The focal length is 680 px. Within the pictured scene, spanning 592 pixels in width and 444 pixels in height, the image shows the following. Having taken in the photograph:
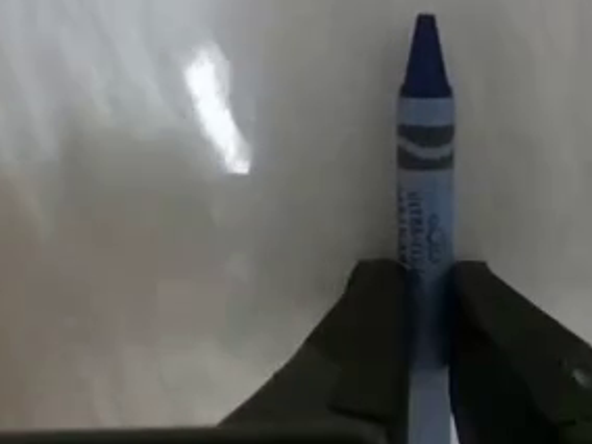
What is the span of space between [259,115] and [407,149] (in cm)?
2.2

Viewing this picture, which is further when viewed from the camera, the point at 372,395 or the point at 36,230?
the point at 36,230

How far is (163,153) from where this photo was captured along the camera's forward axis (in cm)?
9.8

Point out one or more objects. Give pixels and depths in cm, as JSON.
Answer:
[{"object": "crayon", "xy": [420, 151], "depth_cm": 8.6}]

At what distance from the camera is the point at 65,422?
107 mm

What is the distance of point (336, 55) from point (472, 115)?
0.82 inches

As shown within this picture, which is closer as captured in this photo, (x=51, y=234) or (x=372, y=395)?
(x=372, y=395)

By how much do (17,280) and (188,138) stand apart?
0.033 meters

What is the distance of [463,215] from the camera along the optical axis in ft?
0.313

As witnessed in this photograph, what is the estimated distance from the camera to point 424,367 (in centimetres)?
9.5

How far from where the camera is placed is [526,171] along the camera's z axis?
9.3cm

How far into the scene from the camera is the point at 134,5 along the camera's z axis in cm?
9.4

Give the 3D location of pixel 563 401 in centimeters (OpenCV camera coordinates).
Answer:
(2.5, 1.7, 6.1)

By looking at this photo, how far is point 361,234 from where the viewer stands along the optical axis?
9.7 centimetres

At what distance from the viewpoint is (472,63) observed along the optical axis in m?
0.091

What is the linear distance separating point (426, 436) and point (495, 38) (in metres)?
0.057

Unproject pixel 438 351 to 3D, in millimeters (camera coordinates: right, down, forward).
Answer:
(20, 18, 95)
